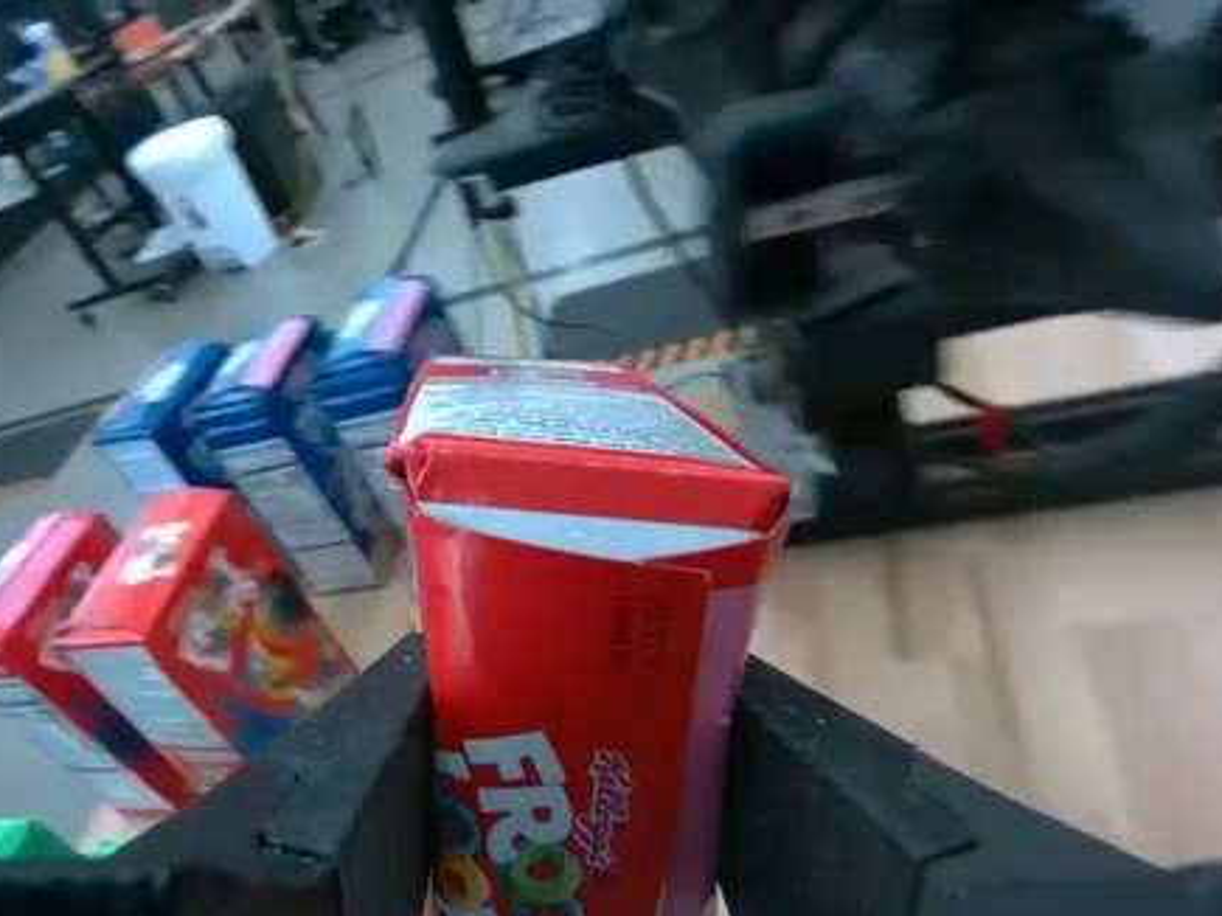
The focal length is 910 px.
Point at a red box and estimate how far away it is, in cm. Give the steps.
Location: (198, 636)
Edge pixels: (124, 711), (278, 560)
Size in the image = √((278 − 124)² + (711 − 560)²) = 216 px
Actual size ≈ 7.9 cm
Distance from the camera = focal length × actual size / size in the image = 910 × 7.9 / 216 = 33.3 cm
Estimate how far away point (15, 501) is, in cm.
318.2
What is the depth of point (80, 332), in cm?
425.4
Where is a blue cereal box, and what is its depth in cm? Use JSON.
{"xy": [259, 420], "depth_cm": 39.9}
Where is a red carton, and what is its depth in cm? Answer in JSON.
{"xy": [596, 515], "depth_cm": 8.1}
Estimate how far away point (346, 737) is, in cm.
7.6
